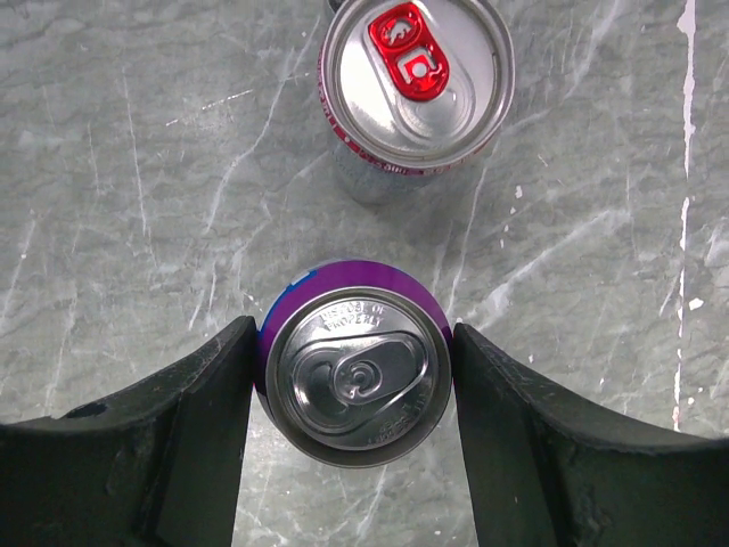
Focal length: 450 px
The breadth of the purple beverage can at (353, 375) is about 55 millimeters.
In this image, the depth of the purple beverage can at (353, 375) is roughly 126 millimeters.
